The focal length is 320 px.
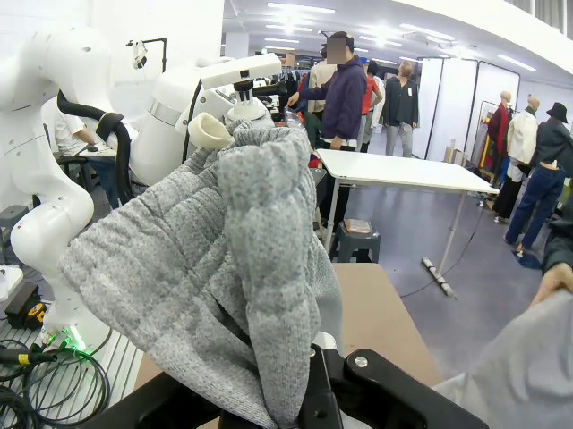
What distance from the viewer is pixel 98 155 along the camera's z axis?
2.145m

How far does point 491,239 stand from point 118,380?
3.445 meters

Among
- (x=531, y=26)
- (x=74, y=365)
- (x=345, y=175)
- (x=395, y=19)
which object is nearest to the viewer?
(x=74, y=365)

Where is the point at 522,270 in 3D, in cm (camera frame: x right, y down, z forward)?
(217.3, 42.9, 241.1)

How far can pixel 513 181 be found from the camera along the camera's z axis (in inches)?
118.82

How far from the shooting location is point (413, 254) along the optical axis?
2.608m

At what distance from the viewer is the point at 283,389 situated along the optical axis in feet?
0.254

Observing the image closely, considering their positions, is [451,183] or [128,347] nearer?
[128,347]

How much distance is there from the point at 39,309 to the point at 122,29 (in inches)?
115.01

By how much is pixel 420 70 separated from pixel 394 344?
575.2 centimetres

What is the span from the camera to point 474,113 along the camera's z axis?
12.961 feet

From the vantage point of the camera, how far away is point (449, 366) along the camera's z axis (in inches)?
59.87

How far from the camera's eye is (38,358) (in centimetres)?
55.3

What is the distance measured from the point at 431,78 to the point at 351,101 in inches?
144.41

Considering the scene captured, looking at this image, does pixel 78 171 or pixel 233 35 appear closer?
pixel 78 171

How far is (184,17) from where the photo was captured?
286.3 cm

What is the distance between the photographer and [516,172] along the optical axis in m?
2.939

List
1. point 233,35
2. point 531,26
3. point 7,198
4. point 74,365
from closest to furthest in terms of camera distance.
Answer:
point 74,365
point 7,198
point 531,26
point 233,35

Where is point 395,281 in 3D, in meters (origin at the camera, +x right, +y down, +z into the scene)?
(0.796, 0.419, 2.257)

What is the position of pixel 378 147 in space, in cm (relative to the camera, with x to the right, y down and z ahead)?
(134.6, -112.1, 453.1)

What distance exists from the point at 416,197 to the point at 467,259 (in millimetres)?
1425

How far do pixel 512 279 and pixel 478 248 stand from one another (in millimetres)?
528
